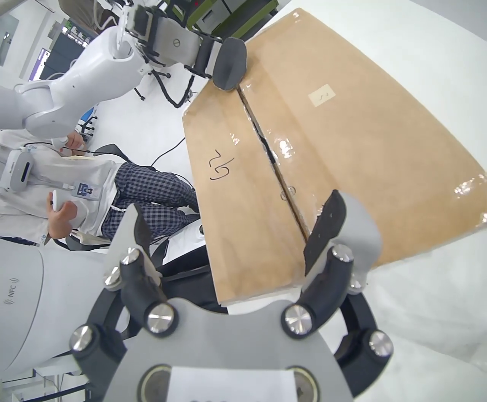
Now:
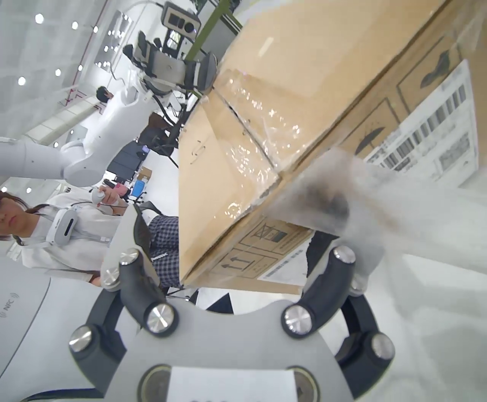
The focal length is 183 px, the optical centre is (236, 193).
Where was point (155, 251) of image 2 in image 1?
[125, 201]
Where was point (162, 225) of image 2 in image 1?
[132, 176]
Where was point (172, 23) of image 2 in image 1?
out of view
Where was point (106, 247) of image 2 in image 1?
[69, 195]
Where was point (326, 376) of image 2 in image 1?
on the gripper
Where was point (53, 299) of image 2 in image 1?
[51, 275]
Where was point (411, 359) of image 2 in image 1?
[346, 335]
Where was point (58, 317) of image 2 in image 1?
[61, 291]
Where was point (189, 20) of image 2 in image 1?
out of view
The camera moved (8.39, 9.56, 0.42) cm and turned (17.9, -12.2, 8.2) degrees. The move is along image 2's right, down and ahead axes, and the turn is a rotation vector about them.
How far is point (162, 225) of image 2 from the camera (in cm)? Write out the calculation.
Match in image 1: (132, 176)
Lens distortion: small
Corrected for the turn = (132, 176) rotated by (-17.9, 12.2, -8.2) degrees = (179, 244)
Parallax in y = 244 - 225 = 19 px
Pixels from centre = 244 - 193 = 51 px
Depth = (focal length * move down - pixels from centre * move ahead) / parallax = (183 * 9.56 - 51 * 0.42) / 19 = (1749.48 - 21.42) / 19 = 1728.06 / 19 = 91.0 cm
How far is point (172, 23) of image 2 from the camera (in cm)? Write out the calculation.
Match in image 1: out of view, so can't triangulate
Depth by eye: about 30.1 cm
